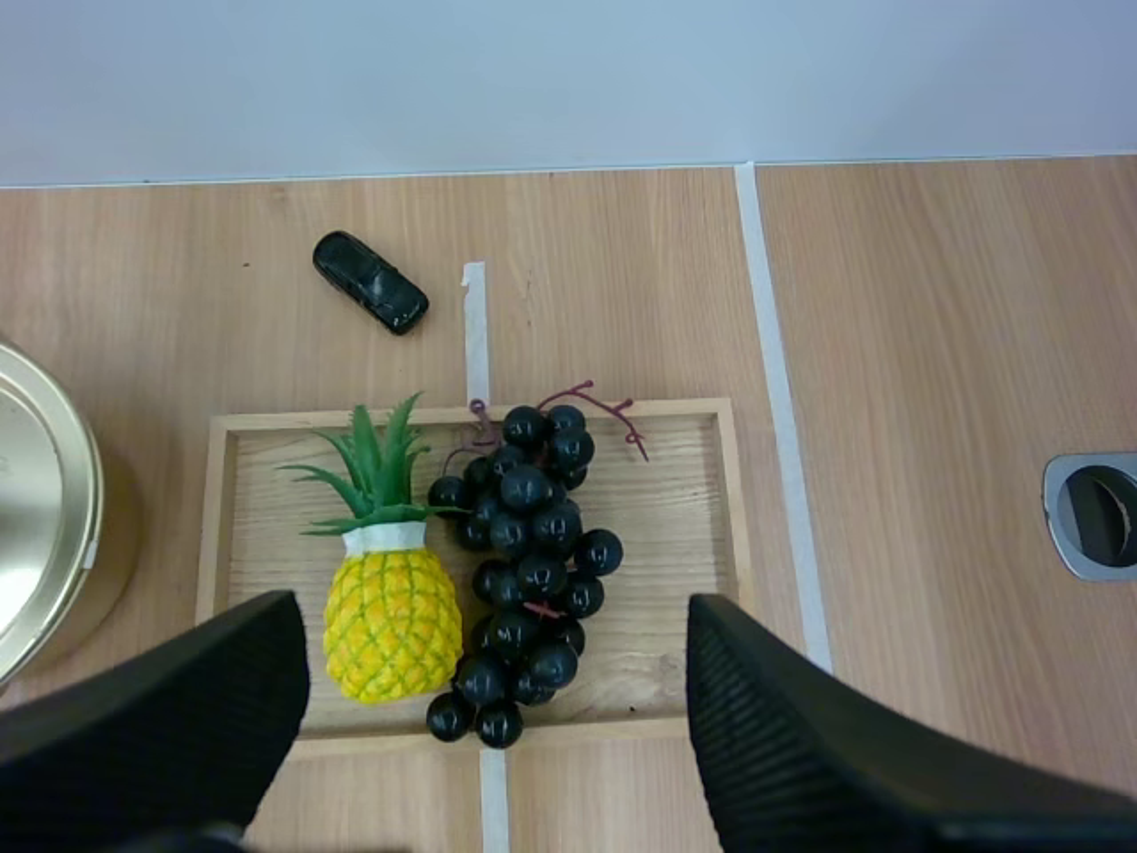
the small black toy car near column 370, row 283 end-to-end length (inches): 2.7
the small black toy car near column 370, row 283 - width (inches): 1.1
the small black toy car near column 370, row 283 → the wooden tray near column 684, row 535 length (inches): 8.3
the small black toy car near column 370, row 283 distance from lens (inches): 14.3
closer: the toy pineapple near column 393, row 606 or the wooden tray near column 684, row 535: toy pineapple
